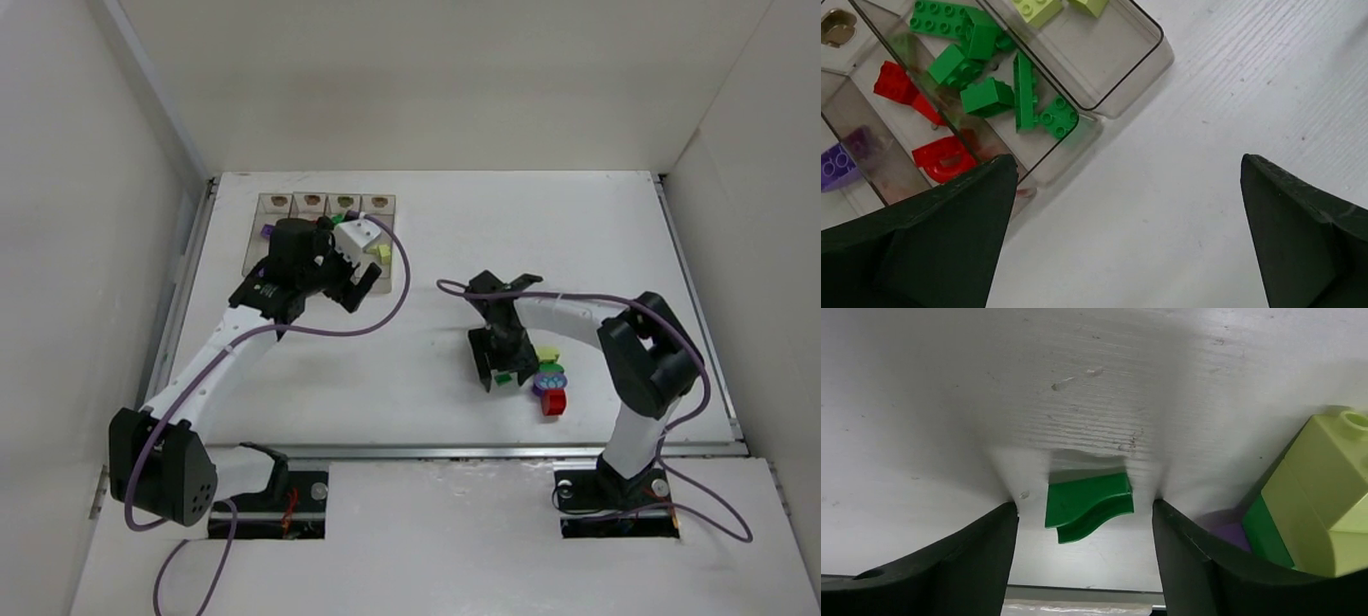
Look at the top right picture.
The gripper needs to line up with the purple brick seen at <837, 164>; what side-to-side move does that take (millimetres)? Should be 266mm left.
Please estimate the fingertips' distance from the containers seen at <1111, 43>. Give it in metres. 0.213m.
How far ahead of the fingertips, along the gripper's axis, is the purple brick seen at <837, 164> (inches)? The purple brick seen at <837, 164>: 4.6in.
